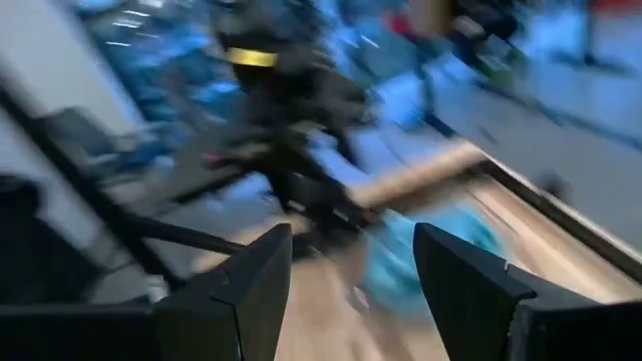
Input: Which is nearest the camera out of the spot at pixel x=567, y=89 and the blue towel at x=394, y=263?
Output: blue towel at x=394, y=263
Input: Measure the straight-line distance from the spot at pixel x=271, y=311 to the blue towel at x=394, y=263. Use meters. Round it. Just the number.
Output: 0.4
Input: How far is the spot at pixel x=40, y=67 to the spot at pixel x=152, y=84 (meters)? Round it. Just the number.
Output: 0.9
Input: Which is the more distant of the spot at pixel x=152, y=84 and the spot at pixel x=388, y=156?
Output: spot at pixel x=152, y=84
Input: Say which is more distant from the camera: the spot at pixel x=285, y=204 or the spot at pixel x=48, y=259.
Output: spot at pixel x=48, y=259
